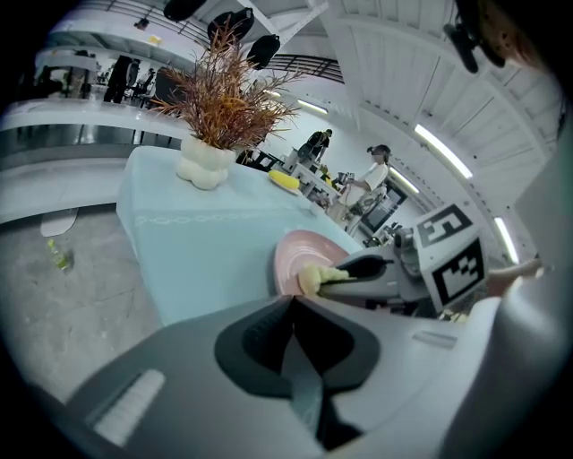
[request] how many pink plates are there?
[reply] just one
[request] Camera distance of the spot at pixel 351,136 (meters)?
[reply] approx. 3.60m
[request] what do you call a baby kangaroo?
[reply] a joey
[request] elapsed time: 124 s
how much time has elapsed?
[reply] 124 s
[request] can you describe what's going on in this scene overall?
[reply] it's a wide, fisheye view of a big bright indoor space with a white ceiling and strip lights. a table with a light blue covering holds a white vase of reddish-brown dried stems and a pink plate, with a gripper reaching in by the plate. a couple of people are standing in the background.
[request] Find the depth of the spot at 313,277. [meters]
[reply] approx. 0.16m
